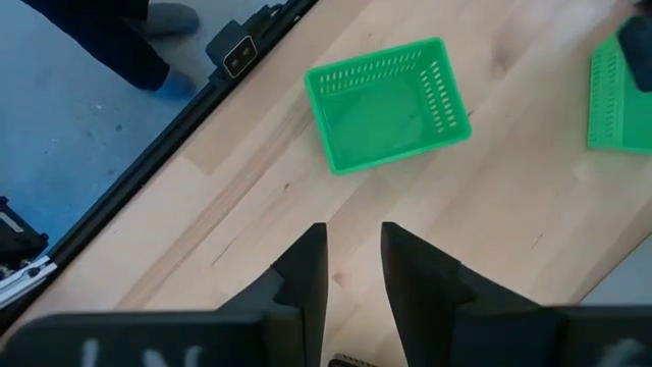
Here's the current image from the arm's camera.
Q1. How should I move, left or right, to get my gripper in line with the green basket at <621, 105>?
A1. Right.

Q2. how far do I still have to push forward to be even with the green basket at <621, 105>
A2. About 0.287 m.

